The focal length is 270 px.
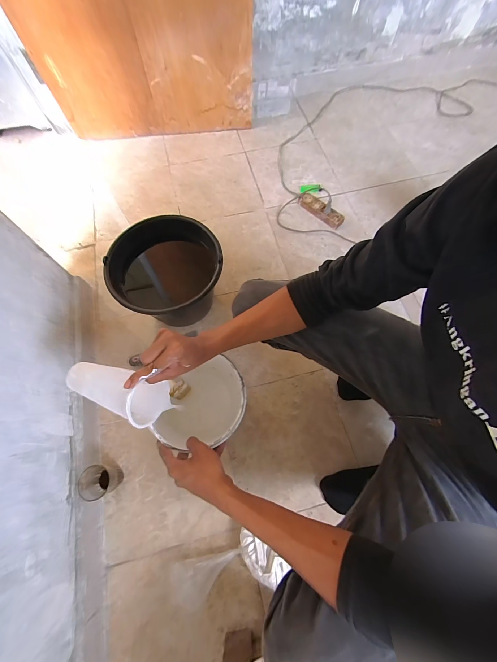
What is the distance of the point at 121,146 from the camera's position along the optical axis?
1029 millimetres

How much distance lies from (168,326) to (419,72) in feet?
4.791

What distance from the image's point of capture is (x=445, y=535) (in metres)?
0.296

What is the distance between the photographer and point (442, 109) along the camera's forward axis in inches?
42.29

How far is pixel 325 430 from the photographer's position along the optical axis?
0.681 m

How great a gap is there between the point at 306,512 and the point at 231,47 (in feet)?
4.345

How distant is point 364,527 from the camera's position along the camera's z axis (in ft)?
1.172

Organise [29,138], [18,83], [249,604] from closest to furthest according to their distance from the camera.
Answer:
[249,604] → [18,83] → [29,138]

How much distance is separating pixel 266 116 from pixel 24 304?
3.699ft

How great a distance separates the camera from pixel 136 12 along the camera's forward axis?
0.777 metres

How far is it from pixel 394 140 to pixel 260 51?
60.0 cm

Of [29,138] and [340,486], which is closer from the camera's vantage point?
[340,486]

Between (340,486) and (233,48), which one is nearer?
(340,486)

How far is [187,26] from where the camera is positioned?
0.821 meters

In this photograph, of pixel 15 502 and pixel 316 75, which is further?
pixel 316 75

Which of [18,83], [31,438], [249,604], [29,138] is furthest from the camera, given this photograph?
[29,138]

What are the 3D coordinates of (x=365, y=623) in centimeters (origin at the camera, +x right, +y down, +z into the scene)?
(11.3, 28.2, 26.0)

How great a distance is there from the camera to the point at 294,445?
2.188 ft

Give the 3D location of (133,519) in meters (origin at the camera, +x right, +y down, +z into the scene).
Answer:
(-0.255, 0.419, 0.598)

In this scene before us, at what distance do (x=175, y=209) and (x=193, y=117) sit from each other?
1.242ft

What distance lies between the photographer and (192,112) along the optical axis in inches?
38.88

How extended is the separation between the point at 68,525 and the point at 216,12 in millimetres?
1355

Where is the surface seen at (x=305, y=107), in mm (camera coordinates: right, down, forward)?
(230, -914, 1099)
